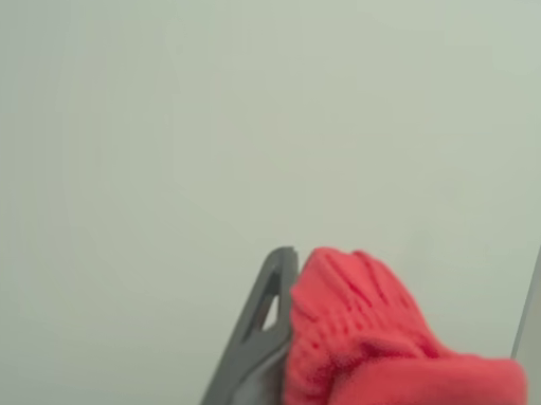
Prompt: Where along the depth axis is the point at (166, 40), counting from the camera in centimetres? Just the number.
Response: 64.3

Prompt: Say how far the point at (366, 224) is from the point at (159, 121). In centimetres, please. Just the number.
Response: 37.0

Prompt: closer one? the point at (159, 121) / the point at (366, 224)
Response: point at (159, 121)

